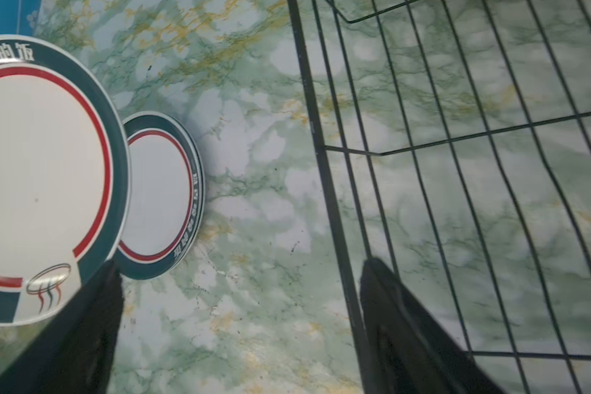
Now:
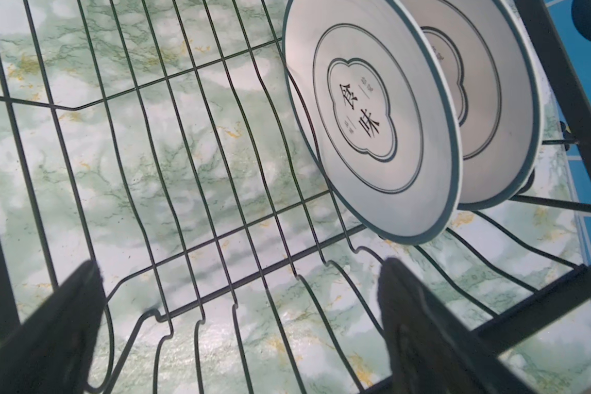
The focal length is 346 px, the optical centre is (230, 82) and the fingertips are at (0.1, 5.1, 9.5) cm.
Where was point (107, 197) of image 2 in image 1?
[406, 250]
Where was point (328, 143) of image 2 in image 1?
out of view
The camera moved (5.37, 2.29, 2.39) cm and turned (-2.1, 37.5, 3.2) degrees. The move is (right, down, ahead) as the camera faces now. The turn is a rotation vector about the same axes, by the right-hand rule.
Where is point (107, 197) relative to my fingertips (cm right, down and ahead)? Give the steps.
Same point in image 1: (406, 250)
Lens distortion: small
Corrected for the turn = (406, 250) rotated by (2.1, -37.5, -3.2) degrees = (173, 216)
Parallax in x = 173 − 107 = 66 px
Pixels from centre = 173 − 230 = -57 px
Depth = (focal length × move right − pixels from centre × move ahead) ÷ parallax = (346 × 5.37 − (-57) × 2.39) ÷ 66 = (1858.02 − (-136.23)) ÷ 66 = 1994.25 ÷ 66 = 30.2 cm
Right of the camera ≈ -10.9 cm
Down from the camera ≈ 9.4 cm
Offset = (right, down, depth) − fingertips = (-10.9, 9.4, 30.2) − (0.1, 5.1, 9.5) = (-11.0, 4.3, 20.7) cm
Between the fingers? no
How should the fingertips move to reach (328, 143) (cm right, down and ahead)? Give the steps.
Same point in image 1: out of view, so can't triangulate
Estimated depth ≈ 27.7 cm
Right of the camera ≈ 7.8 cm
Down from the camera ≈ 4.5 cm
Offset = (right, down, depth) − fingertips = (7.8, 4.5, 27.7) − (0.1, 5.1, 9.5) = (7.7, -0.6, 18.2) cm
Between the fingers? no
